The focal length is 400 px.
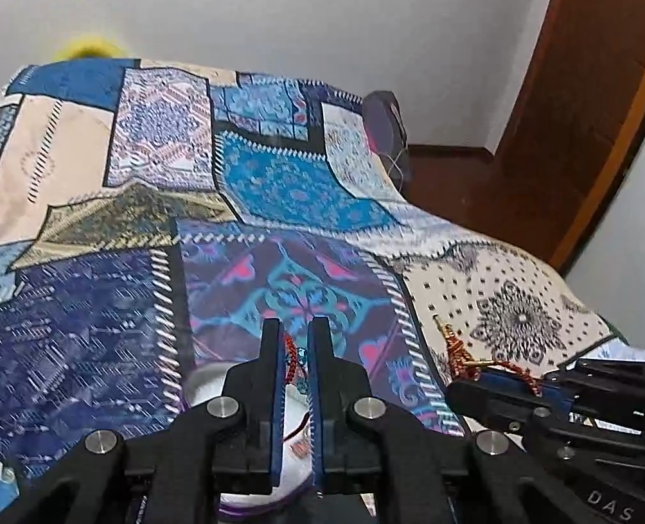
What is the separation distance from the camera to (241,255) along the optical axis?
0.341 m

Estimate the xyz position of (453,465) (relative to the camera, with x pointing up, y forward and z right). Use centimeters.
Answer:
(-4.0, 6.6, 2.6)

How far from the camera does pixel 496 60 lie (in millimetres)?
1804

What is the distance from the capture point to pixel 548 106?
5.680 feet

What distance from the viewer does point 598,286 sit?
1083 mm

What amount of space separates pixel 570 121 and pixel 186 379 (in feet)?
6.788

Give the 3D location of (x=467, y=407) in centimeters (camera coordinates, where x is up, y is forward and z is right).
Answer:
(-6.7, 16.3, 6.6)

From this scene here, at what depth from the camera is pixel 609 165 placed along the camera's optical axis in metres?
0.990

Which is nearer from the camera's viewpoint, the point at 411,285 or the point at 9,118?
the point at 411,285

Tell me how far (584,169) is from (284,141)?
5.302 feet

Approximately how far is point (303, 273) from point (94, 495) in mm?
302

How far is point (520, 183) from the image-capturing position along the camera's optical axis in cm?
199.9

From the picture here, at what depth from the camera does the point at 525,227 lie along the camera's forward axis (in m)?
1.917

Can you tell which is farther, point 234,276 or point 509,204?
point 509,204

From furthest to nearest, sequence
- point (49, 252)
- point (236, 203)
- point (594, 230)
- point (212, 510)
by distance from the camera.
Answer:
point (594, 230) > point (236, 203) > point (49, 252) > point (212, 510)

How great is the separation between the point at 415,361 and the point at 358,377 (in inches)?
10.04

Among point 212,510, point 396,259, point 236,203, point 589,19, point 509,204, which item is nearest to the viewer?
point 212,510

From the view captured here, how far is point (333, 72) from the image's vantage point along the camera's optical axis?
5.036ft

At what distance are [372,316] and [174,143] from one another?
0.439 metres

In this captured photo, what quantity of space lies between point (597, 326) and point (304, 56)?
1452 millimetres

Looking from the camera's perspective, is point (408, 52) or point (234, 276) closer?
point (234, 276)

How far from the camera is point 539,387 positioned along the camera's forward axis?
0.524ft

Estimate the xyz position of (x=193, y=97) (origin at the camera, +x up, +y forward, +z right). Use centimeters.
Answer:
(29.5, 64.4, -23.2)
